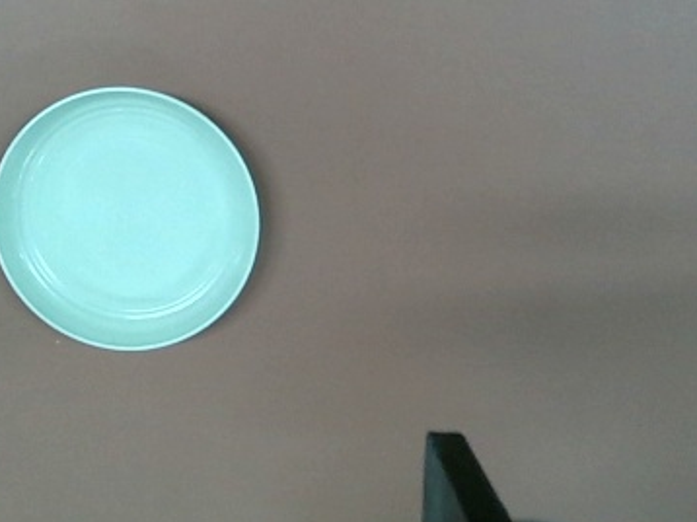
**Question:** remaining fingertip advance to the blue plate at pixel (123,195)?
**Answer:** 41.2 cm.

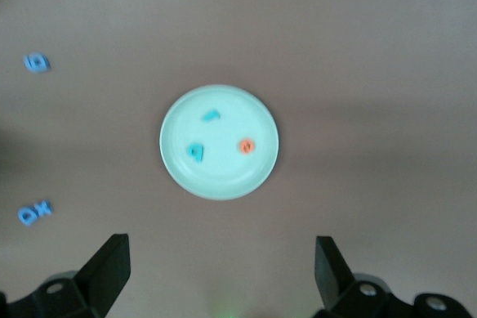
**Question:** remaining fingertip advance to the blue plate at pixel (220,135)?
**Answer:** 38.7 cm.

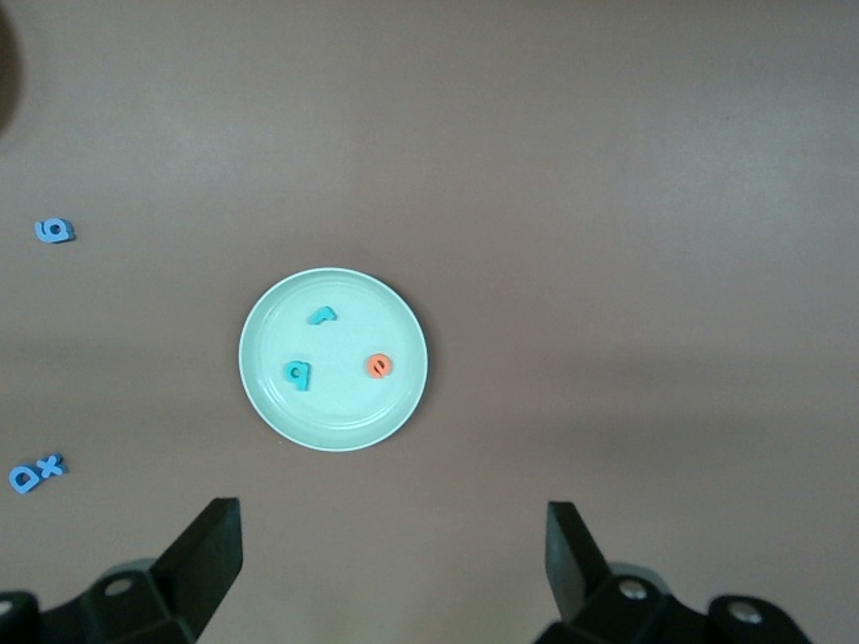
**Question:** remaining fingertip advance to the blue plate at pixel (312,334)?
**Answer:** 40.2 cm.

